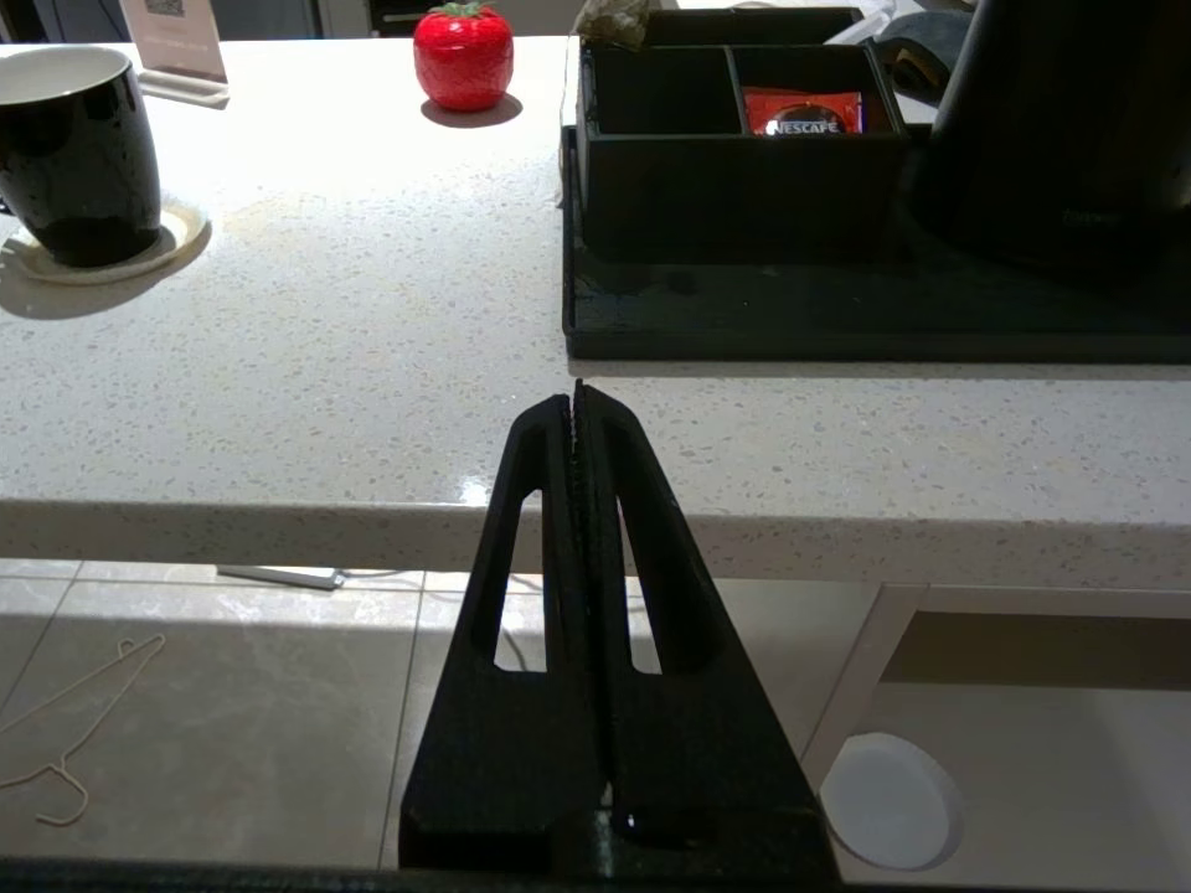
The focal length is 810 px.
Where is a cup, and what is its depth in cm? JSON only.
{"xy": [44, 107], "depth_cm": 38.4}
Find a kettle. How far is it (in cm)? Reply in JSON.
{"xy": [1092, 122], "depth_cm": 36.2}
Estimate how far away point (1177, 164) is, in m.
0.370
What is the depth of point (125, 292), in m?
0.413
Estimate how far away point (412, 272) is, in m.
0.422
